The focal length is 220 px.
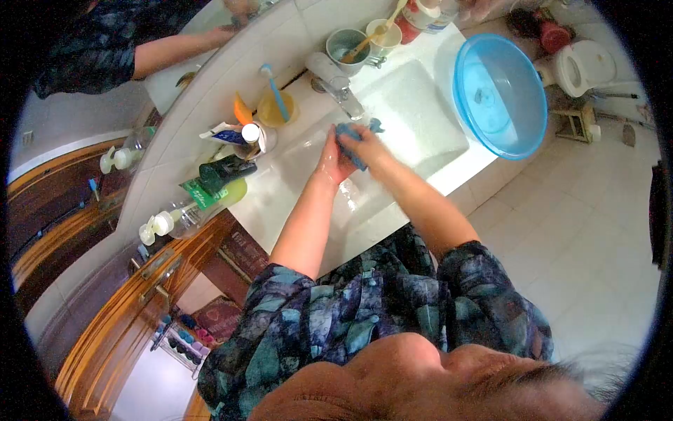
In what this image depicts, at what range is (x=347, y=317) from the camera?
0.253 m

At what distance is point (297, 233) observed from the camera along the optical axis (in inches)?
14.42

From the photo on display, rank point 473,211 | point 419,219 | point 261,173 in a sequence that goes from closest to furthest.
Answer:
1. point 419,219
2. point 261,173
3. point 473,211

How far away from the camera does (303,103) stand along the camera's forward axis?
17.58 inches

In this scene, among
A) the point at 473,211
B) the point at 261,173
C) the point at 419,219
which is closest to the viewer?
the point at 419,219

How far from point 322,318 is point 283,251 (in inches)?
6.21

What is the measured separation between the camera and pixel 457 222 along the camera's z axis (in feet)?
1.096

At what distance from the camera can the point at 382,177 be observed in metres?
0.384

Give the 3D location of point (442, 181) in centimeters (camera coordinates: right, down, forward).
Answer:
(25.8, -8.3, 48.9)

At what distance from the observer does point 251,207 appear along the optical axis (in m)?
0.551

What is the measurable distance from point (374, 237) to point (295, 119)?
1.178ft

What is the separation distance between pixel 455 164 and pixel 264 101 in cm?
46.6

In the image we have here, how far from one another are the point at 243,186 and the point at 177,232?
219mm

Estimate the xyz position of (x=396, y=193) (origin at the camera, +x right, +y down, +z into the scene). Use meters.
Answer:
(0.107, -0.039, 0.384)

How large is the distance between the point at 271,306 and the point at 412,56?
59.3 cm

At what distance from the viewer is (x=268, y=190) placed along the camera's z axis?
53.7 centimetres

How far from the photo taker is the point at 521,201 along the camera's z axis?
1297 millimetres

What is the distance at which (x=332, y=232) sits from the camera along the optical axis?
60.7cm

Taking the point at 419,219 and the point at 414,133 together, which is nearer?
the point at 419,219

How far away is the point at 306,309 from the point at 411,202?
0.822 feet

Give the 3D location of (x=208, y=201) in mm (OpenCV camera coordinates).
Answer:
(-241, -25, 350)

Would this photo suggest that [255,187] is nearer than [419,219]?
No
